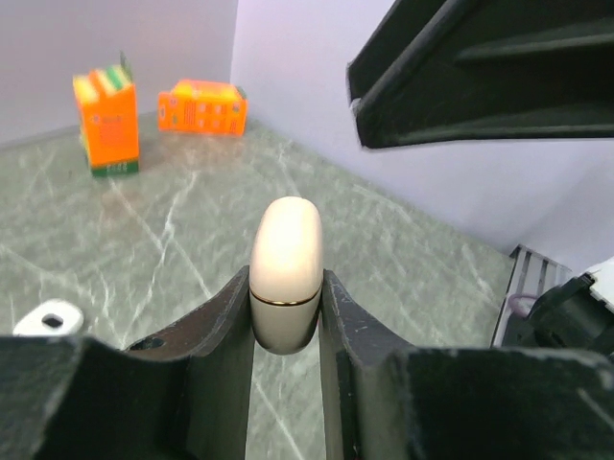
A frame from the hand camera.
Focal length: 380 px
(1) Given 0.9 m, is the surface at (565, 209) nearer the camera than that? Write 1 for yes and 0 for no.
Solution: 1
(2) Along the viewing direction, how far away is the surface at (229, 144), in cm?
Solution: About 72.5 cm.
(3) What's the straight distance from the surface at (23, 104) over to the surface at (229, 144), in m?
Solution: Roughly 0.327 m in a straight line.
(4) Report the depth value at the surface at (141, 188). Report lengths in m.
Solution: Around 0.561 m.
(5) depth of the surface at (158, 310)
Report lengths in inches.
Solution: Looks like 16.2 in.
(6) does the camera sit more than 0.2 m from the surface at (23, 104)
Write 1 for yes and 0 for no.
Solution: 1
